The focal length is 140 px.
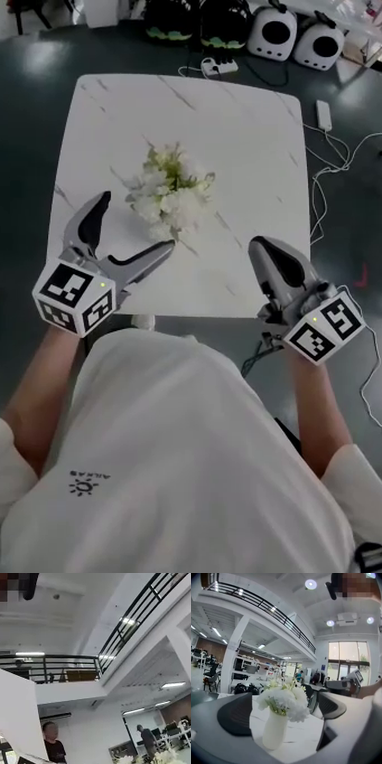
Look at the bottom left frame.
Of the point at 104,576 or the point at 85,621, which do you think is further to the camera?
the point at 85,621

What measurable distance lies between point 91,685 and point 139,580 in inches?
169.35

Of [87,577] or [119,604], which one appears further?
[119,604]

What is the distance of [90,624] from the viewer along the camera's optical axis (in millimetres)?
5199

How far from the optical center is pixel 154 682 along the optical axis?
424.3 centimetres

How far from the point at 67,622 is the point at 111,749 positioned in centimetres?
513.5

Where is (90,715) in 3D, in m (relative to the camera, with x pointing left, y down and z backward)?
(0.218, 1.513, -4.571)

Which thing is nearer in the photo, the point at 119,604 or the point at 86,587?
the point at 86,587

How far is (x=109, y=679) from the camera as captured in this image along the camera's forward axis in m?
3.56

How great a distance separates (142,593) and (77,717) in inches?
150.77

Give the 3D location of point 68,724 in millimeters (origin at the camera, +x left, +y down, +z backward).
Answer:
(894, 1646, -4202)

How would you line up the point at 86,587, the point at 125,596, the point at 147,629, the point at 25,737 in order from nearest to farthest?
the point at 25,737 → the point at 147,629 → the point at 86,587 → the point at 125,596

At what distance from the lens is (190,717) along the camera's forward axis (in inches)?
177.19

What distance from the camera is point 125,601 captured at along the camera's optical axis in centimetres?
572.7

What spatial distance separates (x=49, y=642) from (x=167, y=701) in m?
5.82

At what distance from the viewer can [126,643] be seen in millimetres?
2823

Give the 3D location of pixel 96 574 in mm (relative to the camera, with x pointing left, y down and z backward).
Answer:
(130, -3019, -4404)

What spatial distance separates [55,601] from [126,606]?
2826 mm

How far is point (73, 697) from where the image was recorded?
3.32 meters

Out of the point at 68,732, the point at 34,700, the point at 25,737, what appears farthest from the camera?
the point at 68,732

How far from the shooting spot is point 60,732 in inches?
157.05

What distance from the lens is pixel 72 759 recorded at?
3.60m

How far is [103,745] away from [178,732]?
9.771 feet
